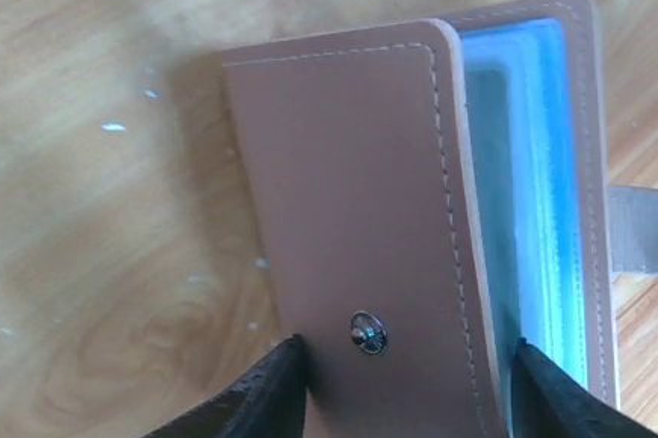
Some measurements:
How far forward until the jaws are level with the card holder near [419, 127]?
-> 8 millimeters
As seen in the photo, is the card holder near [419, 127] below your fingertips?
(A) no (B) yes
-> A
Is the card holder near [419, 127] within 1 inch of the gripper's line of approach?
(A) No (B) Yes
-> A
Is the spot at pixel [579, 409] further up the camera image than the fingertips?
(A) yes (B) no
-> B
